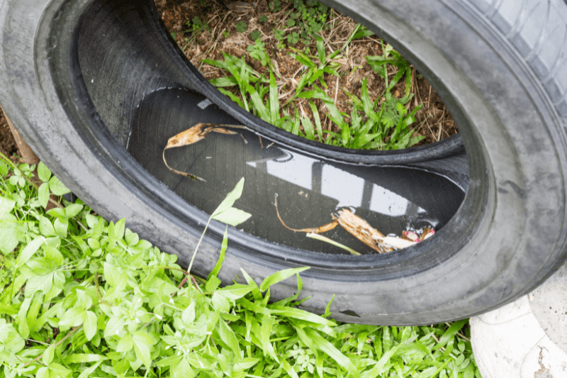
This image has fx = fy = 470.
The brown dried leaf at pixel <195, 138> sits 0.559 m from the camera.
